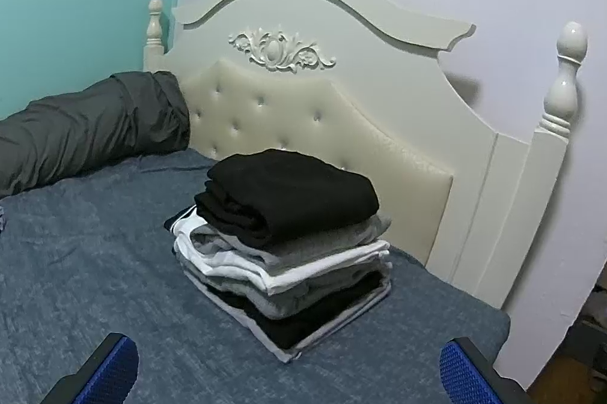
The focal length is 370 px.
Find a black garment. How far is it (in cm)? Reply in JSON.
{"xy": [264, 198], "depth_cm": 49.7}
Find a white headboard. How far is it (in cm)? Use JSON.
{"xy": [294, 57], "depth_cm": 85.9}
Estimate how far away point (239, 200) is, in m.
0.503
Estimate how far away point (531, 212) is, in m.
0.587
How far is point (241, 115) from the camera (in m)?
1.032
